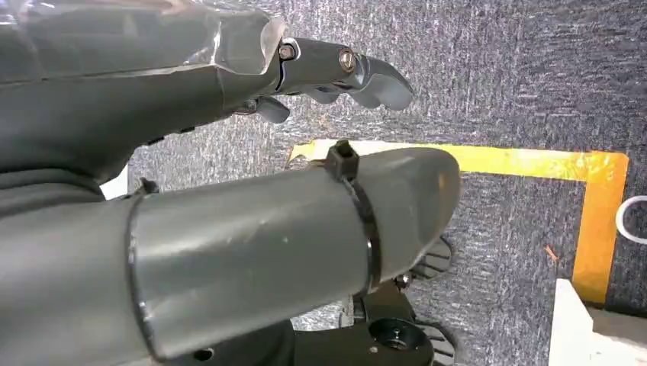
The camera sees point <172, 162> at a depth of 87 cm.
The z-distance from the camera to point <431, 137> is 56 cm.
In camera coordinates, point <532, 250> has a depth of 50 cm.
Point <381, 328> has a depth from the camera of 28 cm.
Between point <169, 175> and point <608, 178>, the one more in the foreground is point <608, 178>.
The z-distance from the camera to point <552, 260> is 49 cm.
